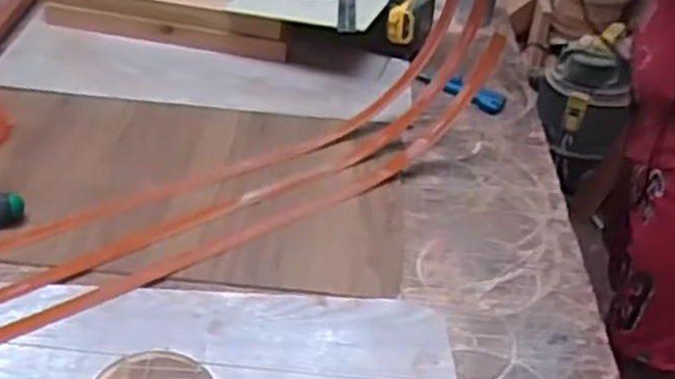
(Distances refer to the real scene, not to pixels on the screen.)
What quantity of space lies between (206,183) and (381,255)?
24.3 cm

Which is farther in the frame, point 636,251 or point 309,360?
point 636,251

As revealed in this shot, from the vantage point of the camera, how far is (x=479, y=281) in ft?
2.905

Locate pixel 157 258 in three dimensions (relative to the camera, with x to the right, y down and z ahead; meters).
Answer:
(-0.197, 0.077, 0.858)

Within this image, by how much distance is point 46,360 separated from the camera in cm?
72.1

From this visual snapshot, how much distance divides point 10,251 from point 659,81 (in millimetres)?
866

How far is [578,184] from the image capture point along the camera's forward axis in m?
2.397

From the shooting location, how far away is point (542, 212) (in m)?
1.003

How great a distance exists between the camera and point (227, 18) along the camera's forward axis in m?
1.235

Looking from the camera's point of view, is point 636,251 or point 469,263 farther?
point 636,251

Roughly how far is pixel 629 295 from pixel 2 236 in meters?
0.885

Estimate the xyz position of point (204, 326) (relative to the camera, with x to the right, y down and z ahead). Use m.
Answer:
(-0.133, 0.138, 0.781)

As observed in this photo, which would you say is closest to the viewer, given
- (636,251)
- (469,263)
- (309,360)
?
(309,360)

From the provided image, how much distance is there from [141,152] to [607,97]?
1601 millimetres

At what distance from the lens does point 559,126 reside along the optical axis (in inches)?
93.09

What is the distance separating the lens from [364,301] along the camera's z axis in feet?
2.701

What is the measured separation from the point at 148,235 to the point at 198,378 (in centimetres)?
22.0

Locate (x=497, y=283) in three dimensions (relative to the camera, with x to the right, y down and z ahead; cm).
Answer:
(17.6, 10.6, 88.6)

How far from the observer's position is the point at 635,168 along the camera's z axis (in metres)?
1.230

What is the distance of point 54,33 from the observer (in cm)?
124.0

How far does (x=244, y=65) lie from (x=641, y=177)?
61.1cm

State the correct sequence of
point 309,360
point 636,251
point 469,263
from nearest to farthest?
point 309,360 < point 469,263 < point 636,251
